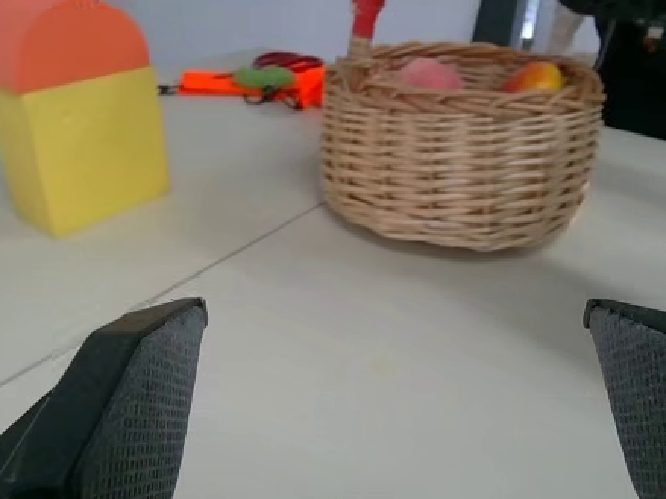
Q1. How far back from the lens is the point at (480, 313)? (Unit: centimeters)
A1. The camera is 33.1 cm from the point at (480, 313).

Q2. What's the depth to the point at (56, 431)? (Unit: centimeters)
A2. Looks like 6.2 cm.

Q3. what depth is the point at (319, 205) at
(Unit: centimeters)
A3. Roughly 45.1 cm from the viewpoint.

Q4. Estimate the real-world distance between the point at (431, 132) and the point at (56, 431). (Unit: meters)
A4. 0.320 m

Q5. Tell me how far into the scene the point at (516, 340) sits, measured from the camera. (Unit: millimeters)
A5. It's 310 mm away.

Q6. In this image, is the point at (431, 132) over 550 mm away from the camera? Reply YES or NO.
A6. NO

